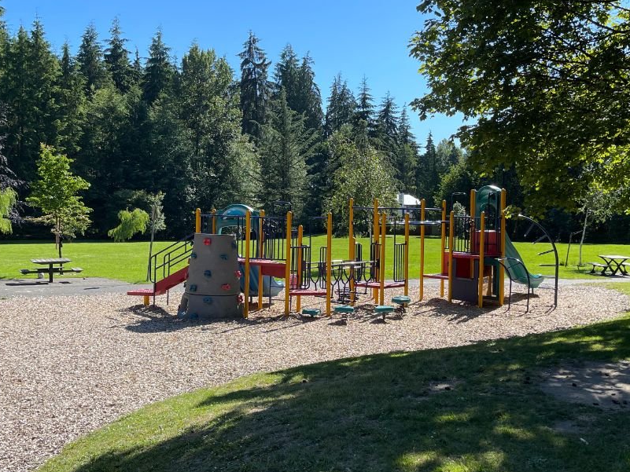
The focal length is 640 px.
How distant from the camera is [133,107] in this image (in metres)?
64.7

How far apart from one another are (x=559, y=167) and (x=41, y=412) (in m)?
8.22

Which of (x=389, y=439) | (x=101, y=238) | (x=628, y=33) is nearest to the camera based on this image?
(x=389, y=439)

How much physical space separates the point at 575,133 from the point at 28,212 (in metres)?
56.3

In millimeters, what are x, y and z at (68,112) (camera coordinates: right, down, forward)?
(-24466, -12269, 63044)

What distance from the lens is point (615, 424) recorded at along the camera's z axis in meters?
5.06

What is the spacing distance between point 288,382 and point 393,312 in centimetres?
745

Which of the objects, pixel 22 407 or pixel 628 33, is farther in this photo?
pixel 628 33

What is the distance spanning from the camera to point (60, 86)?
209ft

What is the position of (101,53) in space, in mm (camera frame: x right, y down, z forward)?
(-25954, -22304, 77249)

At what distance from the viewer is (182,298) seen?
15529mm

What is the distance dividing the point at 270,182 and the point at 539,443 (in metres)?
57.5

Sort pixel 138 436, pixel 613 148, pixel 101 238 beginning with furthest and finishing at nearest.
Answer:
1. pixel 101 238
2. pixel 613 148
3. pixel 138 436

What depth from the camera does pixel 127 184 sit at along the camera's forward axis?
62.2m

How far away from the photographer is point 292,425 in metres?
5.70

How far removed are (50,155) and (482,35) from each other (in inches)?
1024

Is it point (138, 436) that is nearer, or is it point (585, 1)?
point (138, 436)

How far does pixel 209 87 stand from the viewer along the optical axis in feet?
219

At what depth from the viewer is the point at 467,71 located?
910cm

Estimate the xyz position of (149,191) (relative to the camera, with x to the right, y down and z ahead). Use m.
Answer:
(-16.09, -4.37, 61.87)

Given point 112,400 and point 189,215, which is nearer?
point 112,400

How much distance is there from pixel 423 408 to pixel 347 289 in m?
12.5

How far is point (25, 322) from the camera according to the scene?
536 inches
